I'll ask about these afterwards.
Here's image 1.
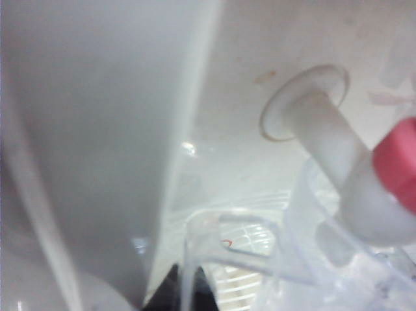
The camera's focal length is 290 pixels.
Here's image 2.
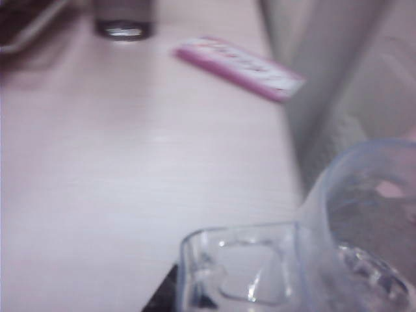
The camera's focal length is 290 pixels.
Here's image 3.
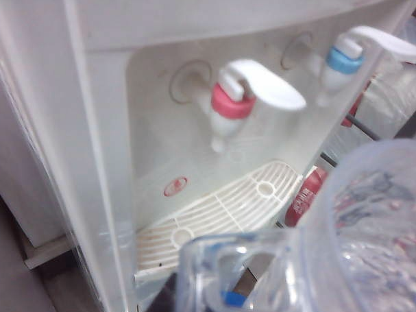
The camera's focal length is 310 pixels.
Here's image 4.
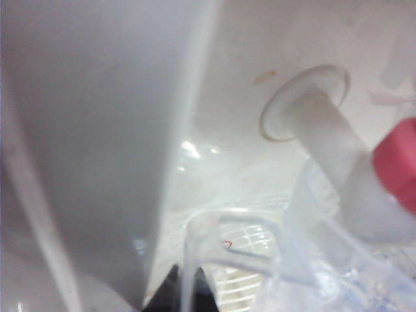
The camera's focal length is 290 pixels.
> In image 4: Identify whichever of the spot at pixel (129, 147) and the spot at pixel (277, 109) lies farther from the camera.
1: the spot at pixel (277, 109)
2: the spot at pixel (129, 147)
1
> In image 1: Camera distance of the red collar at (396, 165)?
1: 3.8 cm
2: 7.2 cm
2
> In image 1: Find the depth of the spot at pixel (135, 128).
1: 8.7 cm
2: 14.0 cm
1
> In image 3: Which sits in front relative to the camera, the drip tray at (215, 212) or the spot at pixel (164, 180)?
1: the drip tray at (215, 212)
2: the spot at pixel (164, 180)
2
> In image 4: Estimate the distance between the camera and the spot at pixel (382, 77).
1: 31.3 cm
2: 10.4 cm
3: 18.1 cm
2
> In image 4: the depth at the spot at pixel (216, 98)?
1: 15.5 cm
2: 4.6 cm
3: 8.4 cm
3
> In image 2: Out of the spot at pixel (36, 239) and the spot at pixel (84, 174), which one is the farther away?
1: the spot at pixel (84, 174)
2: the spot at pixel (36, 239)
1
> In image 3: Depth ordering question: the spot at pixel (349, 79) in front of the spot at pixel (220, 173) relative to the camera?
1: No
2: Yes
2
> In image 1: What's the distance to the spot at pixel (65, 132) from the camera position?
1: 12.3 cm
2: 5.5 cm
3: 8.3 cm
3
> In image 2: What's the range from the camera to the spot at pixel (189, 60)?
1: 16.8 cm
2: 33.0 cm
2
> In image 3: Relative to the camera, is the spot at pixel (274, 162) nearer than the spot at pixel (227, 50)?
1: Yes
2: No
2
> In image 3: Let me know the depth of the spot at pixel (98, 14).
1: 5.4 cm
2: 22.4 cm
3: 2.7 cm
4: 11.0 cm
4
